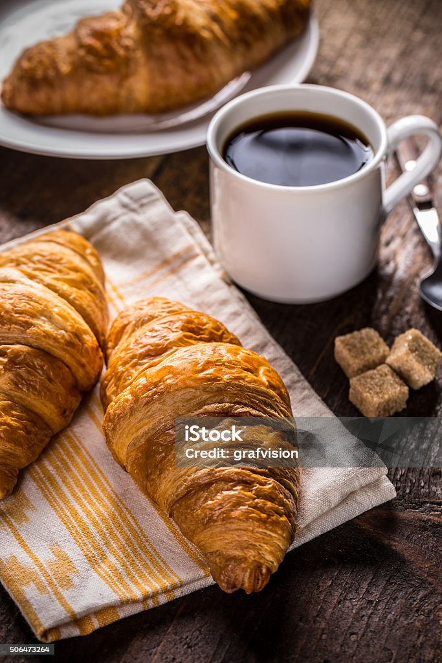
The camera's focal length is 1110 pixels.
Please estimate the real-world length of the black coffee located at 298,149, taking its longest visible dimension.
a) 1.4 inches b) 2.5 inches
b
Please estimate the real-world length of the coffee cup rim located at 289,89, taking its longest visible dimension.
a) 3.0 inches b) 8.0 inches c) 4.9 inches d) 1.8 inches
a
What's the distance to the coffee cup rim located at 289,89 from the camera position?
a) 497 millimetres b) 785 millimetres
a
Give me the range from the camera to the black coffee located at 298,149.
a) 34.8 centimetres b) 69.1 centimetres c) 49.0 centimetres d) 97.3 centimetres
c
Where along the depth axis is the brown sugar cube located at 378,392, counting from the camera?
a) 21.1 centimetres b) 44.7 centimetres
b
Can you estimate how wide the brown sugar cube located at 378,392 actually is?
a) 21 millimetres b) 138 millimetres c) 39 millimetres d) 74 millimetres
a
